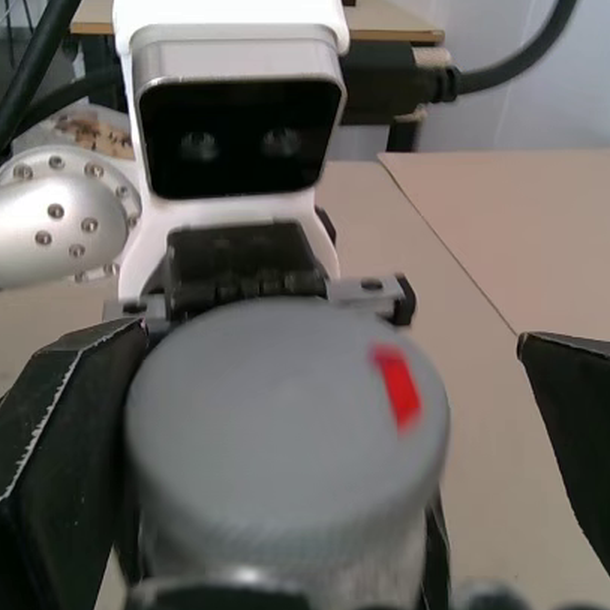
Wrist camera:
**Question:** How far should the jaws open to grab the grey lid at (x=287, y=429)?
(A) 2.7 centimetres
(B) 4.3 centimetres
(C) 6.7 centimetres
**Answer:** B

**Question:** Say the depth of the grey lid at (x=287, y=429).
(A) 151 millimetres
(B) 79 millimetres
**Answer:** B

